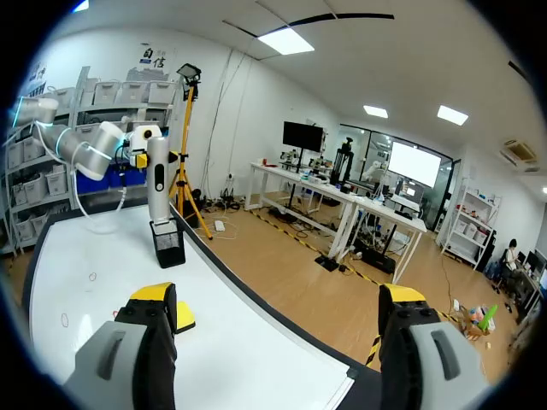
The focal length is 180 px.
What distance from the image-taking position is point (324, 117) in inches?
181.01

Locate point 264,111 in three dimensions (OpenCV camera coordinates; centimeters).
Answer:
(-25.2, -183.5, 303.2)

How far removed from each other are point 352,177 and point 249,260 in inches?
181.05

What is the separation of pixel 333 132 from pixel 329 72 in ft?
9.376

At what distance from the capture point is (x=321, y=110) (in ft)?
14.384

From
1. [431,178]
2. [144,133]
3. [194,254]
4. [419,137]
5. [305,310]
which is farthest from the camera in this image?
[419,137]

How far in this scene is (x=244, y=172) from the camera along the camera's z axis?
3.203m

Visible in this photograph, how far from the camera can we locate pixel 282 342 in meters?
0.257

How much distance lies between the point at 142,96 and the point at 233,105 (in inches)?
62.52

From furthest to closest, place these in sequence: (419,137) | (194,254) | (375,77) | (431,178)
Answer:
1. (419,137)
2. (375,77)
3. (431,178)
4. (194,254)

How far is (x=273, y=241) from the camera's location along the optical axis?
6.920 feet

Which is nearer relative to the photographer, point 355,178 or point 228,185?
point 228,185

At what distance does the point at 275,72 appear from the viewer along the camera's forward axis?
2.824 metres

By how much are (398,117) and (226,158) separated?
13.829 ft

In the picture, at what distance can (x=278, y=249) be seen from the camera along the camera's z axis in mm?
1952

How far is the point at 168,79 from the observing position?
1526mm

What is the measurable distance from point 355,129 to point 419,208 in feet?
13.846

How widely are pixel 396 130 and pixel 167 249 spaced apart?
19.776 ft

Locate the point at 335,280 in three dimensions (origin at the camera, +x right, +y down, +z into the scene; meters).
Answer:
(0.562, 0.699, 1.602)

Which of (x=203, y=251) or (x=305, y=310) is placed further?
(x=305, y=310)

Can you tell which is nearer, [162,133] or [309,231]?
[162,133]

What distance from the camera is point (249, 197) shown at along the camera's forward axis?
2.797 metres

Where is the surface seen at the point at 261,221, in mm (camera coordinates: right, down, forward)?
(-238, 178, 2542)
